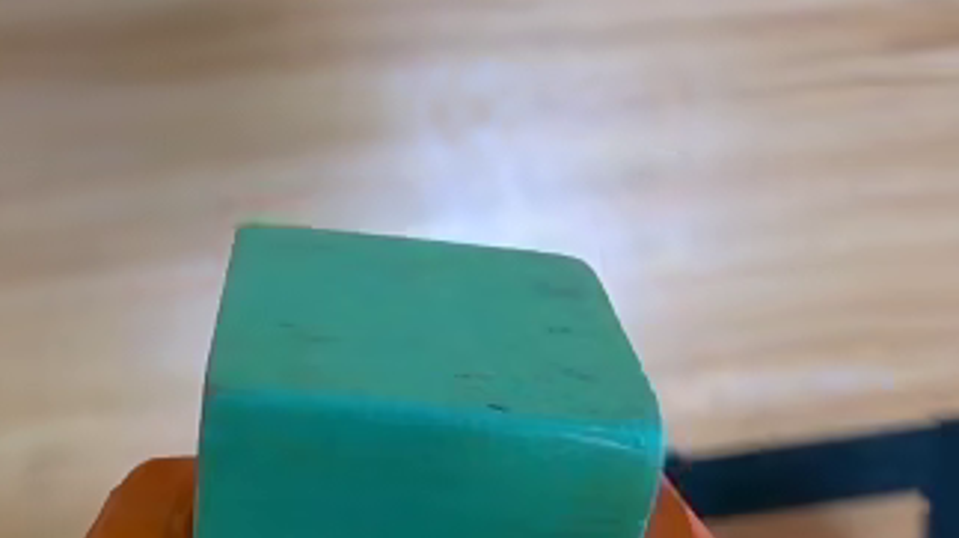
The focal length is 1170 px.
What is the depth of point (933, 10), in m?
0.244
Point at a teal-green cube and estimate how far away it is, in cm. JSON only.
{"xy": [434, 420], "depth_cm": 10.3}
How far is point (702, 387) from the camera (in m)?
0.275
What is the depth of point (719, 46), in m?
0.245
